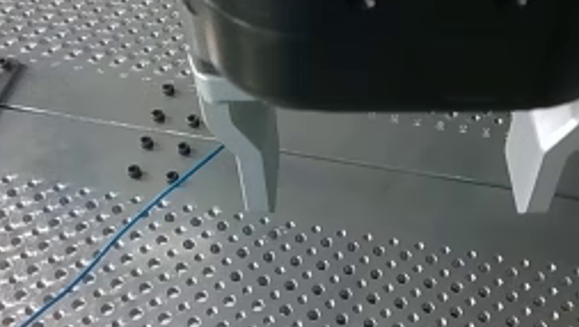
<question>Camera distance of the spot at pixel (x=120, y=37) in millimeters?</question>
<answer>650 mm</answer>
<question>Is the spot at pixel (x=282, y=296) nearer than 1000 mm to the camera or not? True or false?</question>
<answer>true</answer>
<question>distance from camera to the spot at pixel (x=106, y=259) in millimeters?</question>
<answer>511 mm</answer>
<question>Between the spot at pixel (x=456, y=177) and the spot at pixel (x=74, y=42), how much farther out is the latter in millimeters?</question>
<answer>85 mm</answer>
